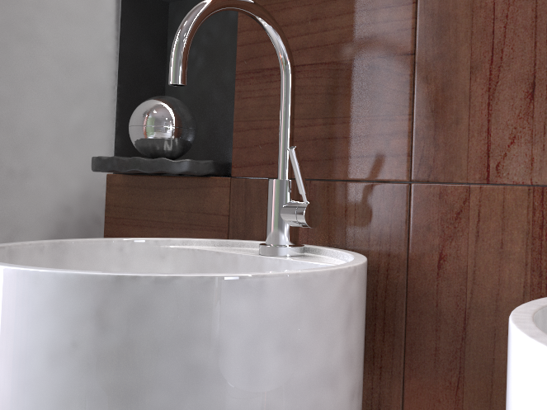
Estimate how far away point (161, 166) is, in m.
1.15
